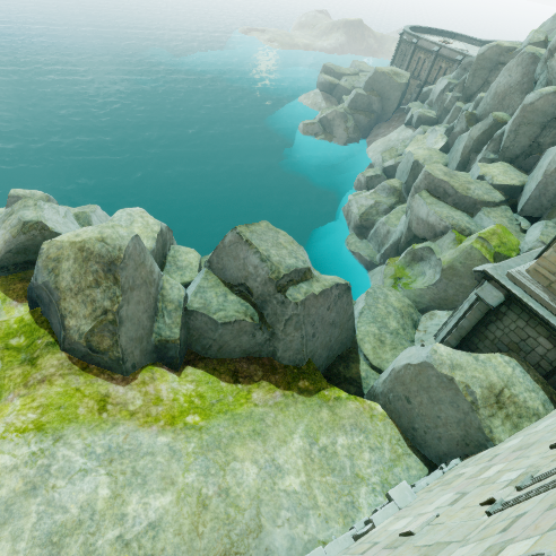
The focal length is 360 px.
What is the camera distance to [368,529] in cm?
1128

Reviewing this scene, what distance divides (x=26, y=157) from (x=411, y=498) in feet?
161

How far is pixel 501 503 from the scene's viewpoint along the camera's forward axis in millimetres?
7549

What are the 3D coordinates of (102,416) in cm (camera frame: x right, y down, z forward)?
(-567, 440, 1157)

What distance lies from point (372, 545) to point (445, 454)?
6410 mm

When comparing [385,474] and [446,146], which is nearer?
[385,474]

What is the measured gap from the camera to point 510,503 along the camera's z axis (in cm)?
701

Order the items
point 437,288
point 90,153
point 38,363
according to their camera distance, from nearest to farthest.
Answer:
point 38,363
point 437,288
point 90,153

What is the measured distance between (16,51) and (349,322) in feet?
295

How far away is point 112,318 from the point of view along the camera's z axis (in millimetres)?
12776

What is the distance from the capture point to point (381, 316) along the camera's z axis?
2108 cm

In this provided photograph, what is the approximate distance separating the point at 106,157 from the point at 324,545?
45530mm

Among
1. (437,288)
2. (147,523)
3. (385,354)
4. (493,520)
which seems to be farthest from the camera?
(437,288)

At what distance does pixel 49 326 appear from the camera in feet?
42.5

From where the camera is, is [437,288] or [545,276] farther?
[437,288]

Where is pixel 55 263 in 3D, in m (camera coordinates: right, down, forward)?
(-8.37, -0.56, 12.96)

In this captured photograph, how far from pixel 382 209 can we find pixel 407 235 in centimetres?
574

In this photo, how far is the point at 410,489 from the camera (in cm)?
1233

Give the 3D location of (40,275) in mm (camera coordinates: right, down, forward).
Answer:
(-9066, -132, 13100)

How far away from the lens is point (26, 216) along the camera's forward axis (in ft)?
50.9

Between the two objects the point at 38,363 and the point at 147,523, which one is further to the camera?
the point at 38,363

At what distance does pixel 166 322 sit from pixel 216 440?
16.5ft

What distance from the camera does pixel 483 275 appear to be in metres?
16.4
